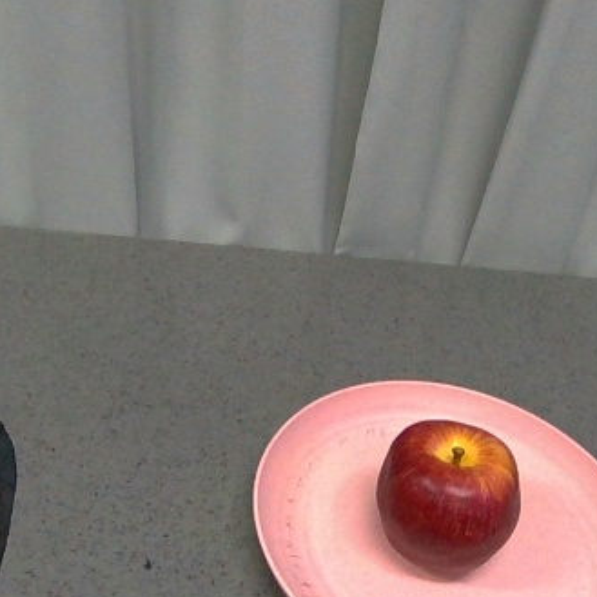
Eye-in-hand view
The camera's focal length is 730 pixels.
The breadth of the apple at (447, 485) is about 7 centimeters.
